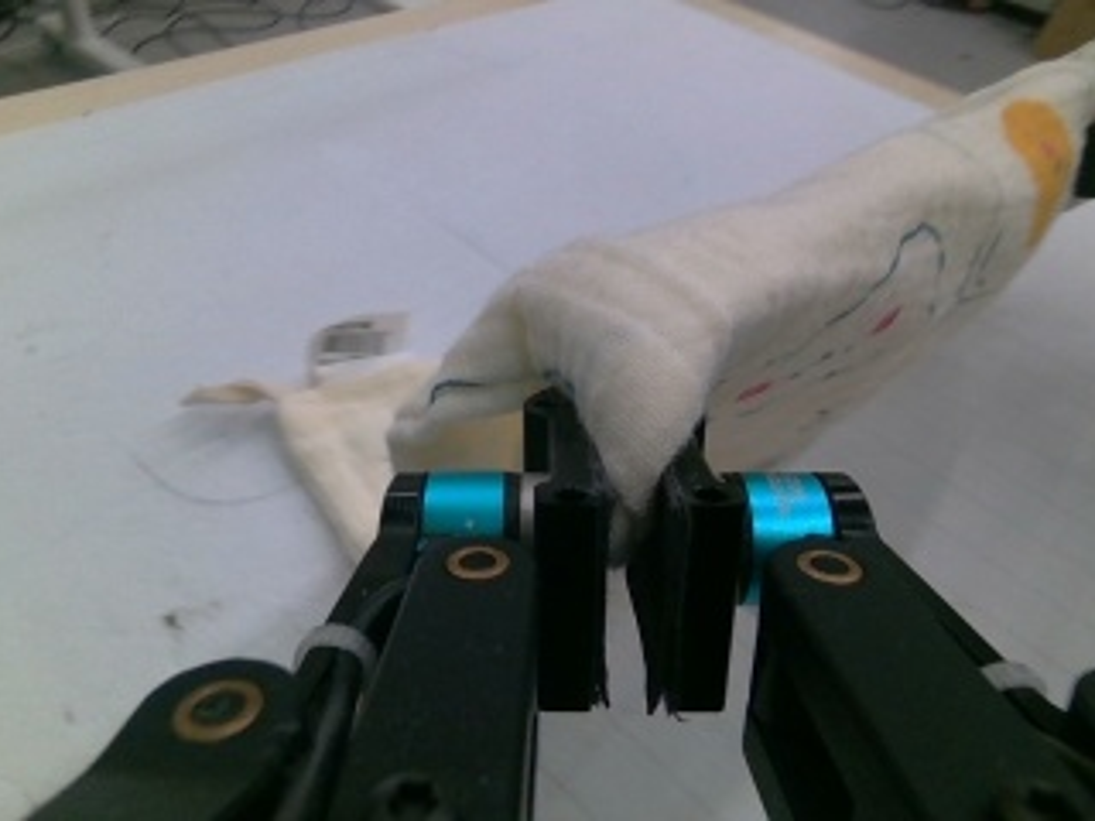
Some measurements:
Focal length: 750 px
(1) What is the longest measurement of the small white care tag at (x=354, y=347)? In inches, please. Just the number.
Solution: 1.3
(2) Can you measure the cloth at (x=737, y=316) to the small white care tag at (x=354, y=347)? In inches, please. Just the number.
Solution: 6.3
